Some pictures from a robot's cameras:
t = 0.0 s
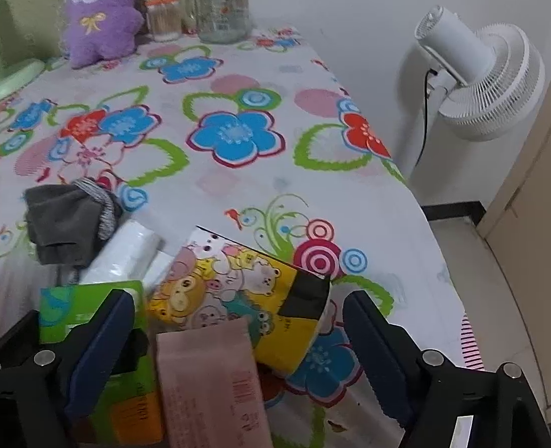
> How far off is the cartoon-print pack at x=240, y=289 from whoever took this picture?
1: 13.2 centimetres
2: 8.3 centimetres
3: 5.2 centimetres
1
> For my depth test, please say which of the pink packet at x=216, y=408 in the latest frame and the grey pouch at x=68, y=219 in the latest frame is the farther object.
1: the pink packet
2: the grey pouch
2
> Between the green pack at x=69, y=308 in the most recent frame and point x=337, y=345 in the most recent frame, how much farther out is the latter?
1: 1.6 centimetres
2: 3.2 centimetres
2
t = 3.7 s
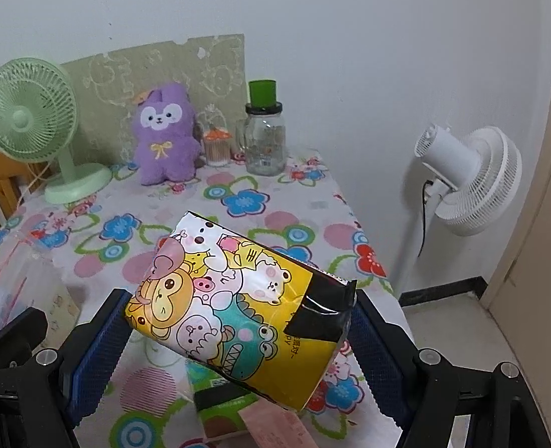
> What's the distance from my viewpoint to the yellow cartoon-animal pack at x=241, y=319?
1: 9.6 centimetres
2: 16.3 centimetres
1
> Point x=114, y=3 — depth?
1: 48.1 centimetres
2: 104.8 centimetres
1
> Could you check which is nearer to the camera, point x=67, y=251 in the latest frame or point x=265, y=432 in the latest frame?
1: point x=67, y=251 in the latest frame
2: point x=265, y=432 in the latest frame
2
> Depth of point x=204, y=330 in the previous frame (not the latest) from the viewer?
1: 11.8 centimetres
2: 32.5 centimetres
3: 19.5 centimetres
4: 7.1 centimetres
1
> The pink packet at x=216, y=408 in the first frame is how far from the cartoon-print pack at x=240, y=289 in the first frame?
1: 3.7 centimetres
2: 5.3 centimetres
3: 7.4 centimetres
2
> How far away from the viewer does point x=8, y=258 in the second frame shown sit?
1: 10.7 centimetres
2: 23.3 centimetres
1
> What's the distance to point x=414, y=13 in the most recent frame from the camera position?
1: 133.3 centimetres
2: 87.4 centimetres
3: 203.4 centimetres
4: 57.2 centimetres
4
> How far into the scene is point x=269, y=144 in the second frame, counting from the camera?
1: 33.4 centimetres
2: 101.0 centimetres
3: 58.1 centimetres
3
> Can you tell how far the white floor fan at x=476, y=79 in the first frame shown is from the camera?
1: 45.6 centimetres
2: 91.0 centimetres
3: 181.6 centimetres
1
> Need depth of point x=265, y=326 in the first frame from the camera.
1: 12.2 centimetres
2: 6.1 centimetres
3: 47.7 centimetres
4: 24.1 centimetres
1
